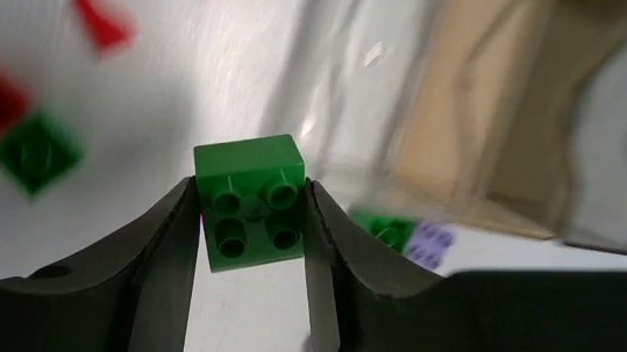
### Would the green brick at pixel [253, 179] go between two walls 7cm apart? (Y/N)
Y

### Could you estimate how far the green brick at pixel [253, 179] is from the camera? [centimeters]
13.1

